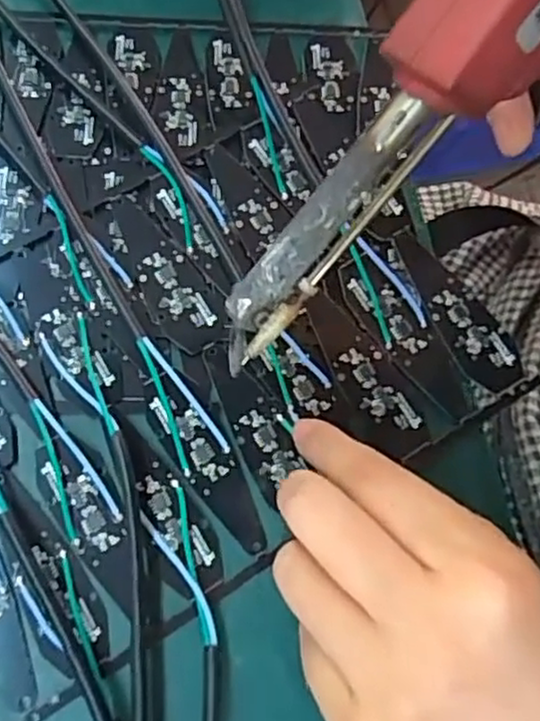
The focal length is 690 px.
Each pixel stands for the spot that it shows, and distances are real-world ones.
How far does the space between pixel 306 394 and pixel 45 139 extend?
0.480ft

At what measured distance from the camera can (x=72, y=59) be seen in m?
0.274

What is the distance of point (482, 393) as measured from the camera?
10.72 inches

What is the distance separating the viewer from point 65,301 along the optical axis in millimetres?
249

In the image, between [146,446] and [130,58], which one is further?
[130,58]

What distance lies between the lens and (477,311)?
0.905 feet

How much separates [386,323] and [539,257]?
152 mm

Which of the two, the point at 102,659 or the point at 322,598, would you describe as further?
the point at 102,659

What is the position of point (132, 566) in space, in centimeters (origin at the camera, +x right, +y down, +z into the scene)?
(-4.8, 6.7, 24.2)

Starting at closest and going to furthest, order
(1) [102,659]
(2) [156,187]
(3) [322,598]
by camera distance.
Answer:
(3) [322,598]
(1) [102,659]
(2) [156,187]

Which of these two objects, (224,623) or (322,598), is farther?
(224,623)

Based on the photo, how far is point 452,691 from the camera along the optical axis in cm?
19.3

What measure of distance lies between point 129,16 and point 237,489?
0.206 metres

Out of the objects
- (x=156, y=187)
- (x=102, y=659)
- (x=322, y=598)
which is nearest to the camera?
(x=322, y=598)

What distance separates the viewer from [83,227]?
9.94 inches

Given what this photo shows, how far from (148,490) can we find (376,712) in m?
0.093

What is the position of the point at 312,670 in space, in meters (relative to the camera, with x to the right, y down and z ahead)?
(0.009, 0.085, 0.217)

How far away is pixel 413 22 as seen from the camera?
0.583 feet

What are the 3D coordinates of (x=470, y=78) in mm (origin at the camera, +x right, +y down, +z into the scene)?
(50, -73, 175)

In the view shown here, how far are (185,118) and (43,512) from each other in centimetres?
16.4

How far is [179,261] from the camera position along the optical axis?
0.851ft

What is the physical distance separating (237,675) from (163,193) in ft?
0.553

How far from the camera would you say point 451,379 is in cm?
27.2
